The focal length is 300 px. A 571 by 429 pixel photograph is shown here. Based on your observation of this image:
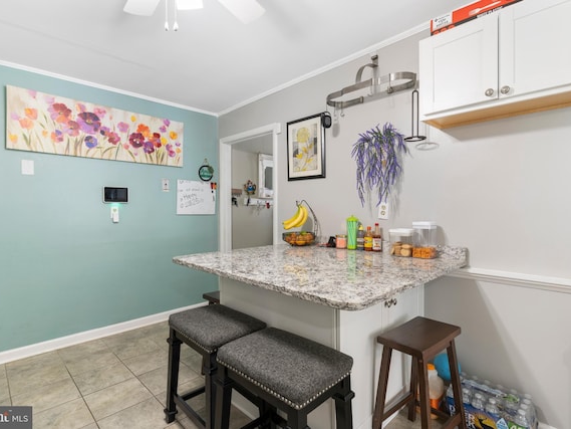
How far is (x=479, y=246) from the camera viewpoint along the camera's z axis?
1.78 m

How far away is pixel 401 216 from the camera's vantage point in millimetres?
2078

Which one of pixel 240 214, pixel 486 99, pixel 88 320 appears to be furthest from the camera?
pixel 240 214

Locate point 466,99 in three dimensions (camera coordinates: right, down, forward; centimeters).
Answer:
(93, -59, 155)

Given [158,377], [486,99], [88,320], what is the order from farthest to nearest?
[88,320] > [158,377] > [486,99]

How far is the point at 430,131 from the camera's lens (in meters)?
1.96

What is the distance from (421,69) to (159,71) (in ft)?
6.87

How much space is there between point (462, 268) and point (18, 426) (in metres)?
2.71

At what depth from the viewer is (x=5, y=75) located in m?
2.38

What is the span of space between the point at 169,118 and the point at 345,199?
2.19m

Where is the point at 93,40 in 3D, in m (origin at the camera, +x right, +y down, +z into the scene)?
(-1.34, -1.21, 2.09)

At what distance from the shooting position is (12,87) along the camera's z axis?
7.83 ft

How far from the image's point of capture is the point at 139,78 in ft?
8.91

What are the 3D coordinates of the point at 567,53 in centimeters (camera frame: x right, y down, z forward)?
(120, -68, 129)

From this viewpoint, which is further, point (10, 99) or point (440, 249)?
point (10, 99)

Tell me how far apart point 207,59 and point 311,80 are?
0.89m

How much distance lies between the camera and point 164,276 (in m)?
3.29

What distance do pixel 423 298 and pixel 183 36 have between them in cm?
239

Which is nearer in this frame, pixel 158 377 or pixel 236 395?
pixel 236 395

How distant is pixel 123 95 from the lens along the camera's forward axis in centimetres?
298

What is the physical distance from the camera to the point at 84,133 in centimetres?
274

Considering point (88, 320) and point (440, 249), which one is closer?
point (440, 249)

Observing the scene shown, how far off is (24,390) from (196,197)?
2.17 m
